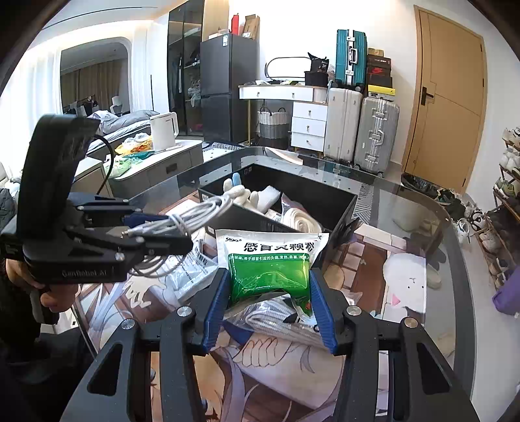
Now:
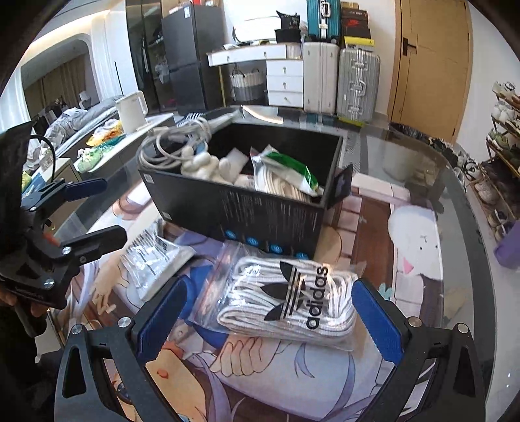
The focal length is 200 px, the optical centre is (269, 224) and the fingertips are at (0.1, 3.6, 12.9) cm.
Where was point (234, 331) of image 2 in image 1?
[257, 330]
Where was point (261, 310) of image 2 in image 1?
[281, 316]
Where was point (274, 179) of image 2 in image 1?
[295, 220]
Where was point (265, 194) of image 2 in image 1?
[290, 229]
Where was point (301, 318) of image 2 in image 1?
[310, 324]
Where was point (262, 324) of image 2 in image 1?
[280, 326]
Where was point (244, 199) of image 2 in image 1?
[276, 231]
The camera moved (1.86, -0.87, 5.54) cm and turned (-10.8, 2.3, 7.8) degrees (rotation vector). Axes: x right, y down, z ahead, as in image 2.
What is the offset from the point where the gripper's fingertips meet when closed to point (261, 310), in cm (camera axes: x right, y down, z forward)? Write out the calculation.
Same point in image 1: (281, 316)
Lens distortion: too large to triangulate
Estimated depth ≈ 12.6 cm
Right of the camera ≈ -0.5 cm
Down from the camera ≈ 5.8 cm
Offset = (right, down, depth) - fingertips = (-0.5, 5.8, 12.6) - (0.1, 3.6, 12.9) = (-0.6, 2.2, -0.3) cm
Between the fingers? no
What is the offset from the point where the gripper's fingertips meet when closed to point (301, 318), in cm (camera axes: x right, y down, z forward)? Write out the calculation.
Same point in image 1: (310, 324)
Lens distortion: significant, but it mostly cancels in the depth
Corrected for the turn = (310, 324) rotated by (10.8, -2.3, -7.8) degrees = (309, 275)
Shift in y = 275 - 318 = -43 px
Pixels from centre = 275 - 224 = 51 px
Depth = (focal length * move down - pixels from centre * move ahead) / shift = (200 * (-0.87) - 51 * 5.54) / (-43) = (-174 - 282.54) / (-43) = -456.54 / (-43) = 10.6 cm
Right of the camera ≈ 1.8 cm
Down from the camera ≈ 5.5 cm
Offset = (right, down, depth) - fingertips = (1.8, 5.5, 10.6) - (0.1, 3.6, 12.9) = (1.7, 1.9, -2.3) cm
Between the fingers? maybe
